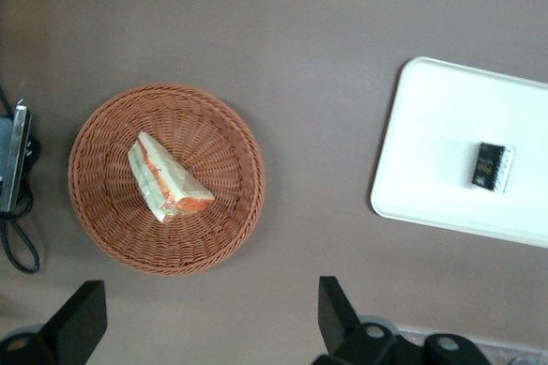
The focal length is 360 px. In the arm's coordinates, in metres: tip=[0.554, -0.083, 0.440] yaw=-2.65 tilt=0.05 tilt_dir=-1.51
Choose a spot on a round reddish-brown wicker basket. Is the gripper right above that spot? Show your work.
Round reddish-brown wicker basket: pixel (198, 129)
Going straight down, the gripper lands at: (247, 165)
Error right in the image ≈ -0.076 m
Error up in the image ≈ 0.057 m
Image right, in the arm's axes = (cos(yaw), sin(yaw)) = (cos(-2.65), sin(-2.65)) = (-0.882, -0.472)
Image up, in the arm's axes = (-sin(yaw), cos(yaw)) = (0.472, -0.882)
Move = error right × image right + error up × image up = -0.076 × (-0.882, -0.472) + 0.057 × (0.472, -0.882) = (0.094, -0.014) m
New position = tip + move = (0.554, -0.083) + (0.094, -0.014) = (0.648, -0.097) m
Length of the move = √(0.094² + (-0.014)²) = 0.095 m
Lined up (within 0.02 m)? 0.095 ≥ 0.02, so no
